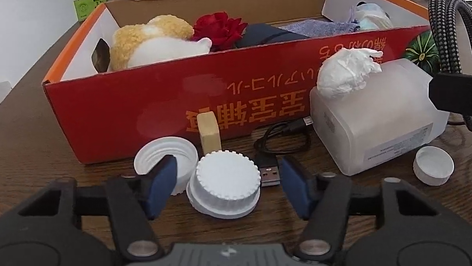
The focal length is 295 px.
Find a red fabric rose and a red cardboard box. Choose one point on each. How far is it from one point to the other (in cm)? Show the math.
Red fabric rose: at (218, 29), depth ≈ 27.9 cm
Red cardboard box: at (169, 98), depth ≈ 18.1 cm
Offset in the image plane ≈ 6.9 cm
Depth offset = 27.9 − 18.1 = 9.8 cm
Distance = √(offset in the image plane² + depth offset²) = √(6.9² + 9.8²) = 12.0 cm
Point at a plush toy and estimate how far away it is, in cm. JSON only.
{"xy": [149, 43], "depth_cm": 25.3}
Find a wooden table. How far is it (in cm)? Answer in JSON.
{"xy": [16, 126], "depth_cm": 25.2}
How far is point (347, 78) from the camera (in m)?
0.161
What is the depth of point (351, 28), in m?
0.256
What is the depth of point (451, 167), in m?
0.150
